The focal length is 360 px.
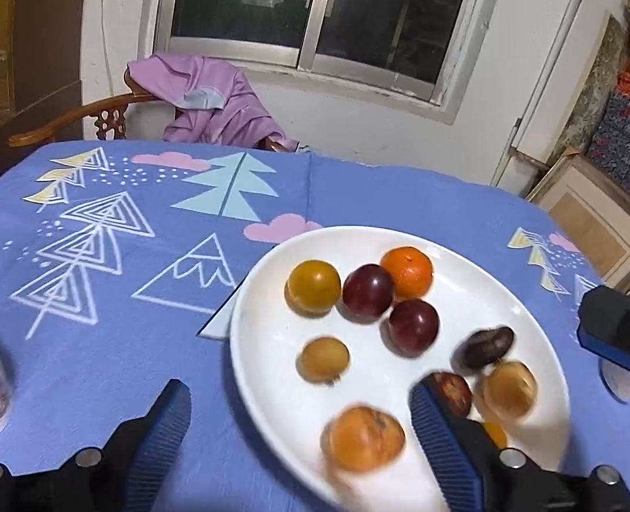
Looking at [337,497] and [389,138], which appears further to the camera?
[389,138]

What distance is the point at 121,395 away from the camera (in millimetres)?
184

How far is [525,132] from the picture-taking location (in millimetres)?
1277

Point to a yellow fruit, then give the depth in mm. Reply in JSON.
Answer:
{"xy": [313, 285], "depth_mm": 247}

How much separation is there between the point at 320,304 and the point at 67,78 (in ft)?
4.06

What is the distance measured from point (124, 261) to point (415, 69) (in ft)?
4.50

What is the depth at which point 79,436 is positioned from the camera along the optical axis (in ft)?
0.51

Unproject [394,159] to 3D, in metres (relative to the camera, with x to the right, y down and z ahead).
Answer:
(0.312, -0.383, 1.370)

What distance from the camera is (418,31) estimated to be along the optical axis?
1.17 metres

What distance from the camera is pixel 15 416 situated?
147 mm

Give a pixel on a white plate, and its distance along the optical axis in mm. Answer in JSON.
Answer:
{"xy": [259, 376], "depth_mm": 193}

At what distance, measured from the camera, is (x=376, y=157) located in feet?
4.46

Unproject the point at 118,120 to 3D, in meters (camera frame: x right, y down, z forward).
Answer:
(-0.550, -0.402, 0.877)

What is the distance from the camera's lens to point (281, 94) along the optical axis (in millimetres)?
1188

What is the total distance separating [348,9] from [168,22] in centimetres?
65.4

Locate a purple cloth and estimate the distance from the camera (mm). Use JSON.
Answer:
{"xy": [211, 100], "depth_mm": 866}

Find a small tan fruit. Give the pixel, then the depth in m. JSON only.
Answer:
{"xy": [322, 359], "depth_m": 0.206}

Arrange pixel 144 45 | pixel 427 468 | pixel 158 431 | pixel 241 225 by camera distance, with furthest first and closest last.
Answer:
1. pixel 144 45
2. pixel 241 225
3. pixel 427 468
4. pixel 158 431

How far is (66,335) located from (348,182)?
35.9 cm

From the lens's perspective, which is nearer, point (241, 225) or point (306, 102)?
point (241, 225)

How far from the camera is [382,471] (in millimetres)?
177
